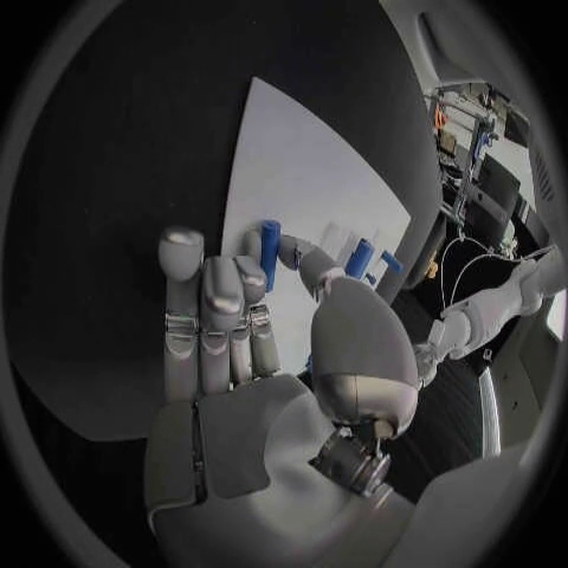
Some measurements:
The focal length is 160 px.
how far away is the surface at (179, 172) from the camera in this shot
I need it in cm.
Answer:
The camera is 7.9 cm from the surface at (179, 172).
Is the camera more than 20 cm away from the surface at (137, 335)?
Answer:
No
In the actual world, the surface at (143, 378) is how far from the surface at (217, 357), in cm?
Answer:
Roughly 15.8 cm.
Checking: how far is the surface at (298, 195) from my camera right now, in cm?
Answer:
That's 12.6 cm.
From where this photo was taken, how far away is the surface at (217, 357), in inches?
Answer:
Around 3.3 in.
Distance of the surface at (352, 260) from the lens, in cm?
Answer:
Somewhere near 18.6 cm.
